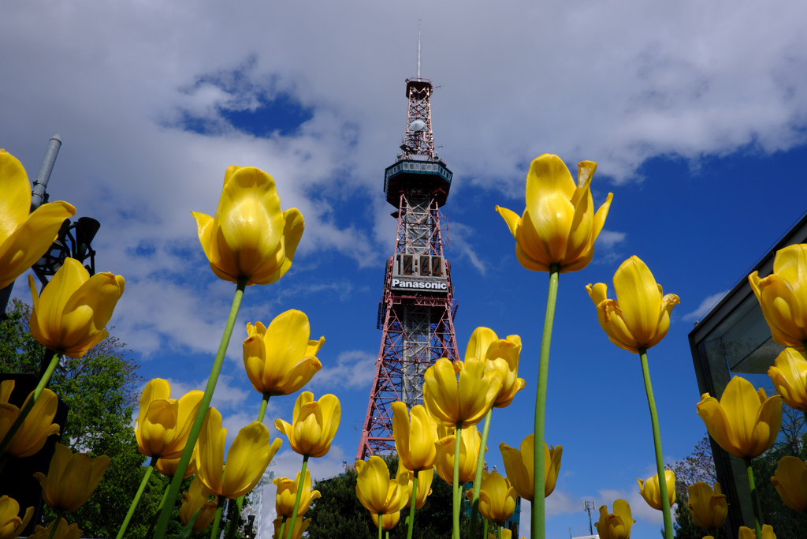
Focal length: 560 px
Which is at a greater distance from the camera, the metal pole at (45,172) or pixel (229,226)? metal pole at (45,172)
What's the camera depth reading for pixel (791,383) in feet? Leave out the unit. 8
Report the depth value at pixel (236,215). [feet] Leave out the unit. 6
